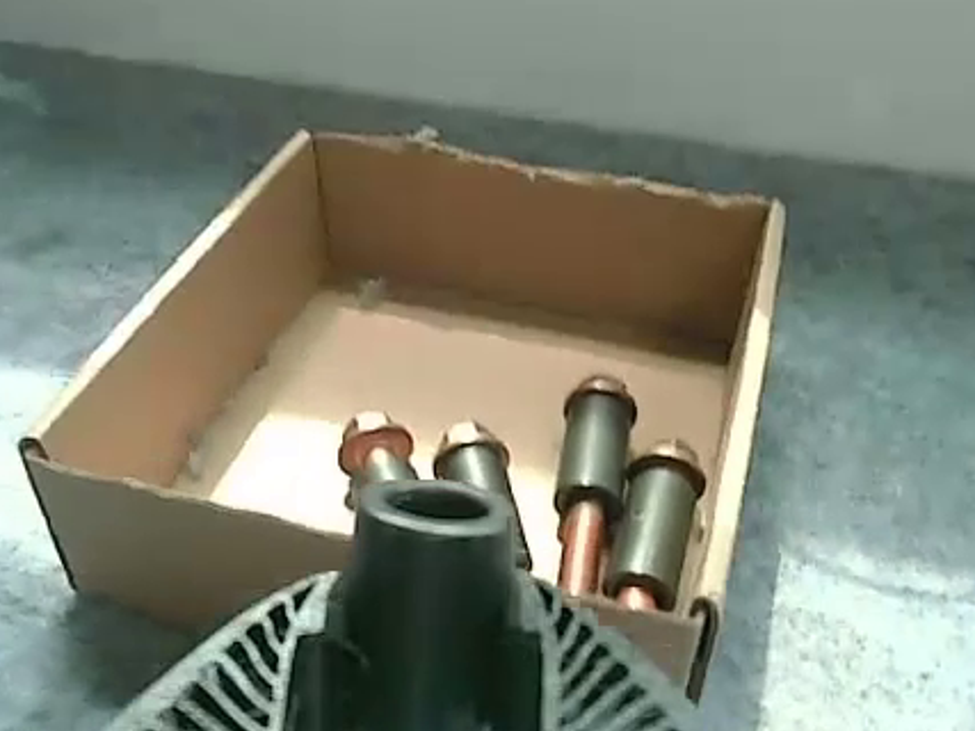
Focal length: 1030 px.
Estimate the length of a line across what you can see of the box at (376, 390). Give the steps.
Real size ≈ 15.7 cm
Edge pixels: (93, 352), (752, 442)
Size in pixels = √((752 − 93)² + (442 − 352)²) = 665 px
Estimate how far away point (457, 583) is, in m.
0.111
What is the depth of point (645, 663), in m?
0.107
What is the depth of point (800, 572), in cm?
26.4
